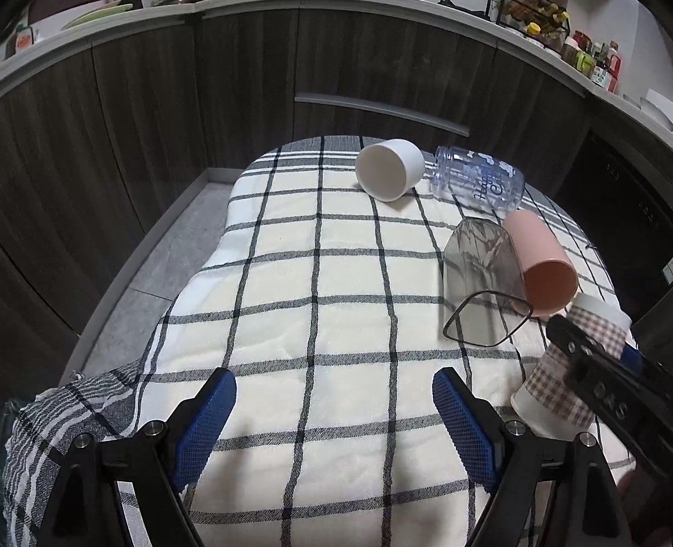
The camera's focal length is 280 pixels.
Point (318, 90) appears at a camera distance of 79.3 cm.
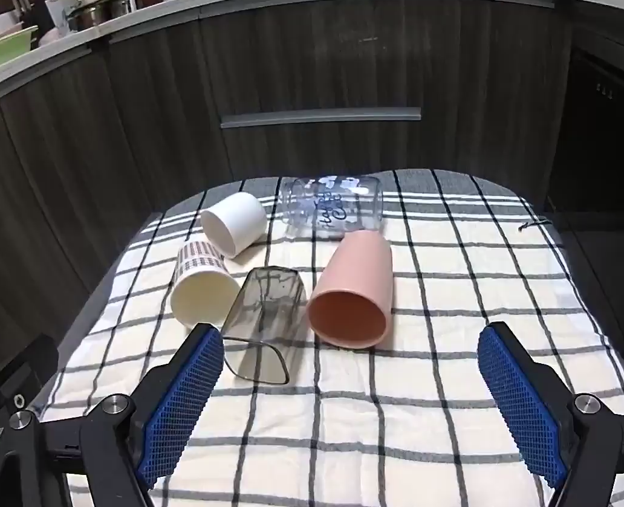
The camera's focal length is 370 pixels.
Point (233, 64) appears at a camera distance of 93.8 cm.
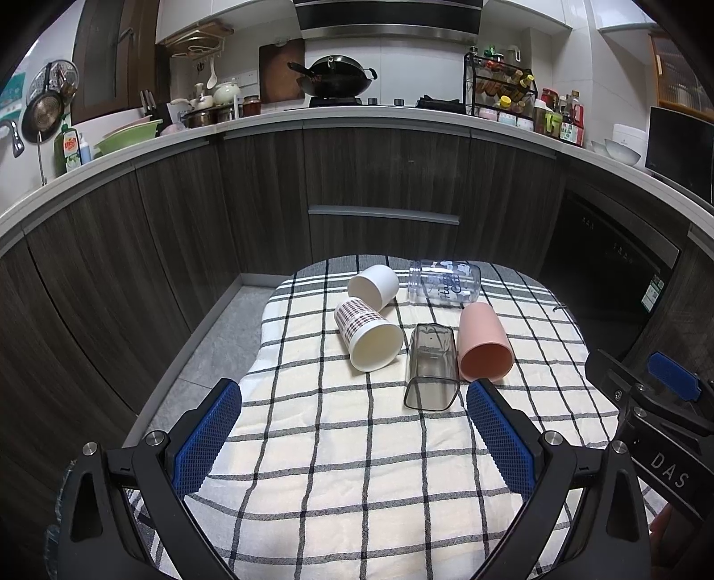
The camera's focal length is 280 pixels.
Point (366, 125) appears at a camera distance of 80.4 cm.
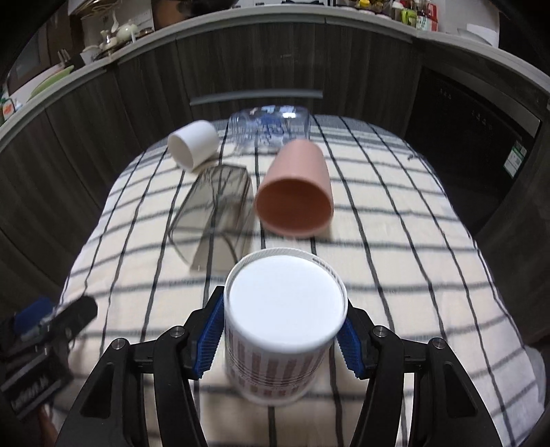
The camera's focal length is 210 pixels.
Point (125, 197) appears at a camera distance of 28.1 cm.
